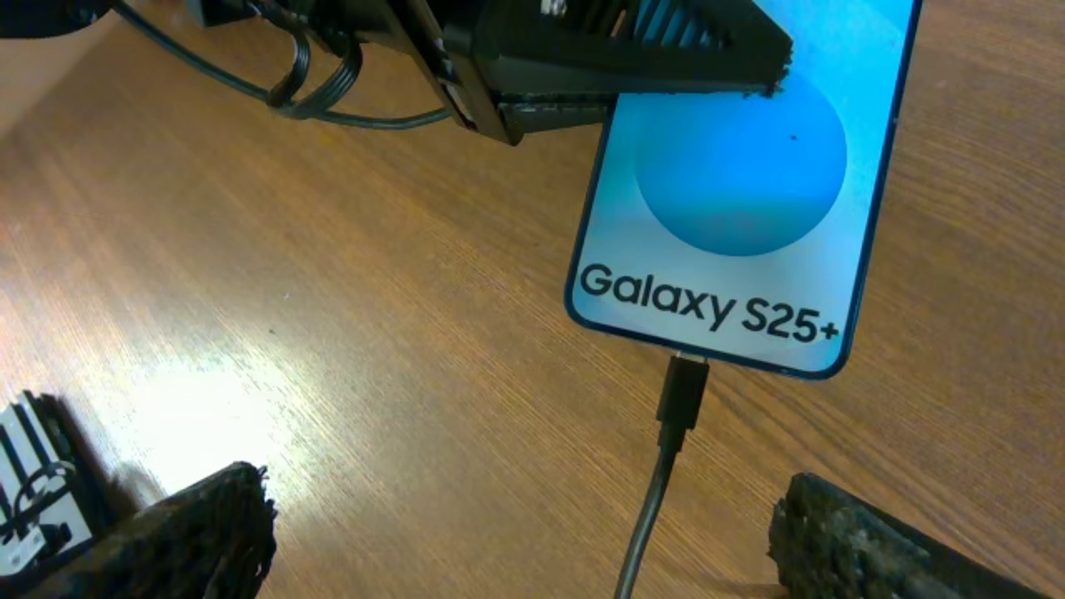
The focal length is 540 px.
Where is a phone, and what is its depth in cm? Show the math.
Pixel: (733, 183)
Edge pixels: (603, 136), (880, 193)
Size in the image = sqrt((880 - 603)**2 + (193 - 136)**2) = 283 px
True size ~ 7.4 cm
Depth = focal length * true size / size in the image = 540 * 7.4 / 283 = 14.1 cm
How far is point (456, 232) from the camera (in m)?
0.395
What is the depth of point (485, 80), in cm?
15.1
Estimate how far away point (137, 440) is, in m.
0.409
